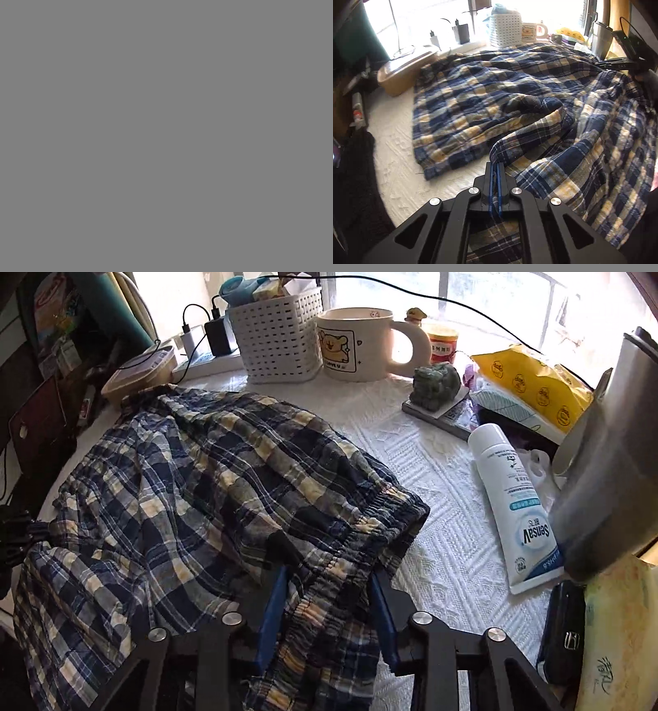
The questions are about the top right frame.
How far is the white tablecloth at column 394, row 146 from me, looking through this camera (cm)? Approximately 14.8 centimeters
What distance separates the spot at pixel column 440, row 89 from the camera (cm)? Approximately 19.6 centimeters
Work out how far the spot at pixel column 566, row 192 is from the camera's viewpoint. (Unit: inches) Approximately 3.3 inches
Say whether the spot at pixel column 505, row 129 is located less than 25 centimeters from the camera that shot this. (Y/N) Y
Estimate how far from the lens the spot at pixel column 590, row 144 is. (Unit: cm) Approximately 9.6 centimeters
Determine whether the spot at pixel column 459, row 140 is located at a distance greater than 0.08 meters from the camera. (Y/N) Y
